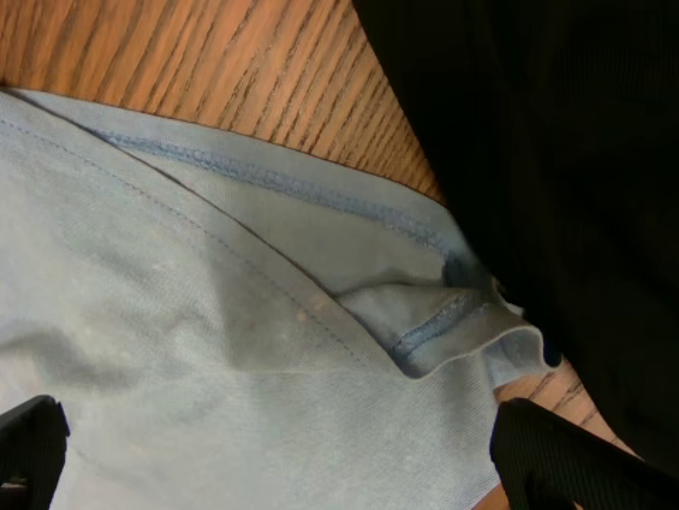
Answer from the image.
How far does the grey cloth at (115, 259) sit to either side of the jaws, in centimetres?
left by 6.1 centimetres
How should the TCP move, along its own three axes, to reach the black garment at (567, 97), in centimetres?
right by 7.8 centimetres; up by 5.8 centimetres; forward by 5.8 centimetres
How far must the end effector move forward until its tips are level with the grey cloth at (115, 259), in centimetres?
about 8.2 centimetres
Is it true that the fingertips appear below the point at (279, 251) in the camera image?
yes
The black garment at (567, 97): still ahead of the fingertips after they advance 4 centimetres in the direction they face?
yes
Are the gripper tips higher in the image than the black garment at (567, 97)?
no
